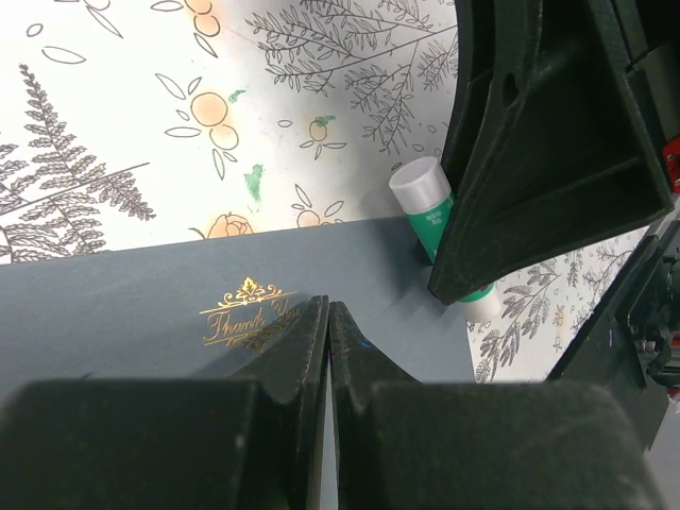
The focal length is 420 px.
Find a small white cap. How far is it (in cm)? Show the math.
Pixel: (419, 185)
Endpoints: (397, 198), (443, 173)
Size in pixels = √((443 - 397)² + (198 - 173)²) = 52 px
Real size ≈ 1.9 cm
Distance = focal length · real size / size in pixels = 420 · 1.9 / 52 = 15.3 cm
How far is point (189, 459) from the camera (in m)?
0.03
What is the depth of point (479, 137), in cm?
13.5
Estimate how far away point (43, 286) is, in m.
0.10
